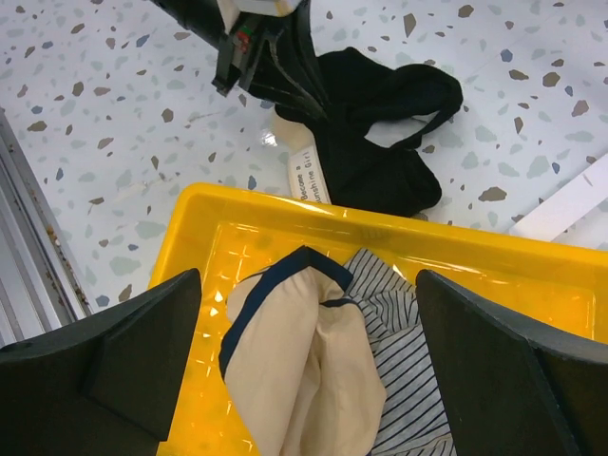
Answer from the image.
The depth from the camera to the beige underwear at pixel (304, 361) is 23.5 centimetres.
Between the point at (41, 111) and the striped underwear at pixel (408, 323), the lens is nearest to the striped underwear at pixel (408, 323).
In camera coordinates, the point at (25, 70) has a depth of 48.1 centimetres.
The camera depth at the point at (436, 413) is 23.9 centimetres.
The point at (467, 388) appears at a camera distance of 10.1 centimetres.
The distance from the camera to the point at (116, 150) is 42.3 centimetres.
